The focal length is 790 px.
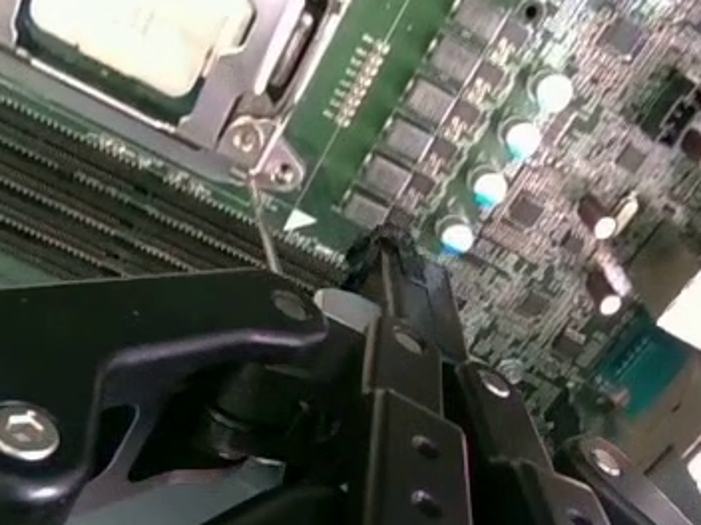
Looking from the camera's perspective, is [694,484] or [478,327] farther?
[478,327]

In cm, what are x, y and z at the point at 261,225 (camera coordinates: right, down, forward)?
(-2.3, -0.9, 20.6)

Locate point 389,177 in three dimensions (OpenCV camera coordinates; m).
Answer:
(0.009, -0.020, 0.194)

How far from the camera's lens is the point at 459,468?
93 mm

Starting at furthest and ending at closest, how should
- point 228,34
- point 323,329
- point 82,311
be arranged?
1. point 228,34
2. point 323,329
3. point 82,311

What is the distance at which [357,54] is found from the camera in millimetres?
189

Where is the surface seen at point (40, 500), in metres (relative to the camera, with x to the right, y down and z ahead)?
(-0.027, 0.021, 0.068)

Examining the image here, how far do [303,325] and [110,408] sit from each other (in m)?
0.030

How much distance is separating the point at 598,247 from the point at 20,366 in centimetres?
16.3

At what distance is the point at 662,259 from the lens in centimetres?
19.8

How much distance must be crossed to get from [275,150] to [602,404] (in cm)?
11.9

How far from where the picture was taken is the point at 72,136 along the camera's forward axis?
0.644ft

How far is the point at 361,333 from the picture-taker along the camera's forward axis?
0.127 metres

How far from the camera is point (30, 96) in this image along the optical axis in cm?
19.2

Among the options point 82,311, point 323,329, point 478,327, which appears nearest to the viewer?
point 82,311

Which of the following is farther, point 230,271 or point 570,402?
point 570,402

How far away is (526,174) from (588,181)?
0.052 feet

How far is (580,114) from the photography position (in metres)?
0.194

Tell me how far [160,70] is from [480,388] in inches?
4.25

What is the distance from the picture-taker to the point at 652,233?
207 millimetres

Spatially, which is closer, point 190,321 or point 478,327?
point 190,321

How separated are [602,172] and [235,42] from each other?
0.094m

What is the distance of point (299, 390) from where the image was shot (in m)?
0.112
